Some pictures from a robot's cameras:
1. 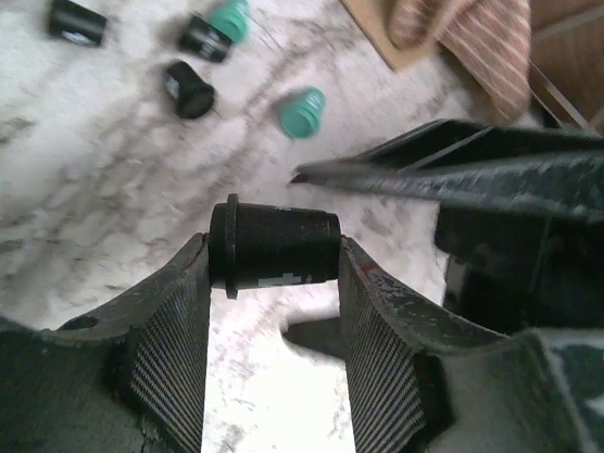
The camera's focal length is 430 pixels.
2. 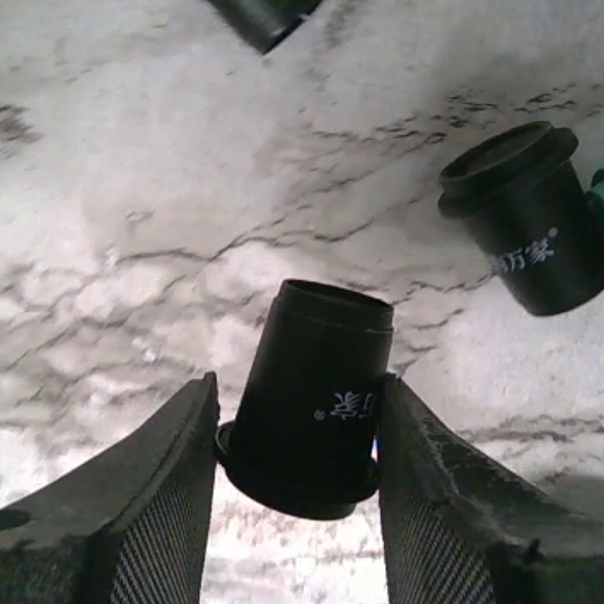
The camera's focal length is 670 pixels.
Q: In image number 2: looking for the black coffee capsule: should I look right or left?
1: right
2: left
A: 1: right
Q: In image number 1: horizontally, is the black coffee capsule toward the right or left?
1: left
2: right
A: 1: left
